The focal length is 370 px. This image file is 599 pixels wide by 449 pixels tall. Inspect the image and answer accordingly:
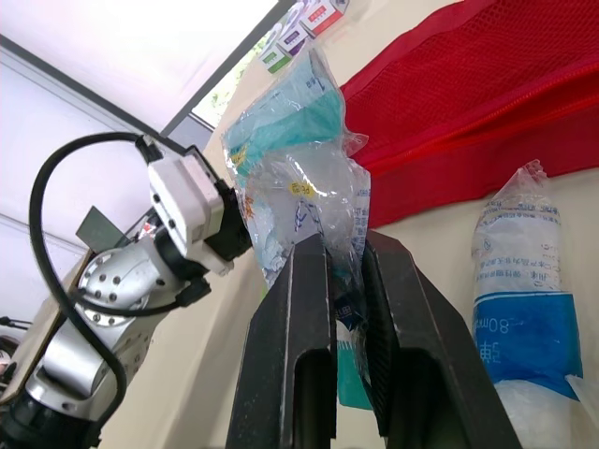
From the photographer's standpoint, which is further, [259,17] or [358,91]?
[259,17]

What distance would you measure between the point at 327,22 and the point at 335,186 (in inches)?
20.06

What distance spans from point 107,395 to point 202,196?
164 mm

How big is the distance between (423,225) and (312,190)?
14.5 cm

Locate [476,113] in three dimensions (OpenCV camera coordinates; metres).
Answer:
(0.098, -0.061, 0.204)

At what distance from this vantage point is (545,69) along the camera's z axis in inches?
7.18

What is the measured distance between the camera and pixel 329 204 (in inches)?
3.35

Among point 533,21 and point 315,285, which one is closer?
point 315,285

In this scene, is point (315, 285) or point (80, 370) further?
point (80, 370)

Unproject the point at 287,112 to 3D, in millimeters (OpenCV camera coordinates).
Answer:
(-4, -30, 101)

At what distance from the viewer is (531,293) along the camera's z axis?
0.449ft

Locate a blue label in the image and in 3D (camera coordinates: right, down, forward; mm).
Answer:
[527, 335], at (80, 40, 129)

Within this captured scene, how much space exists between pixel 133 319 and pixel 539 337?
0.761 ft

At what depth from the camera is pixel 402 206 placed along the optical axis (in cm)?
22.7

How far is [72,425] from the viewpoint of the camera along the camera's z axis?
0.786 ft

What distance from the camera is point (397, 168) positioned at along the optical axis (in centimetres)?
23.5

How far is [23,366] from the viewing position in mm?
239

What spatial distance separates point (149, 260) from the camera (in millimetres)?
249
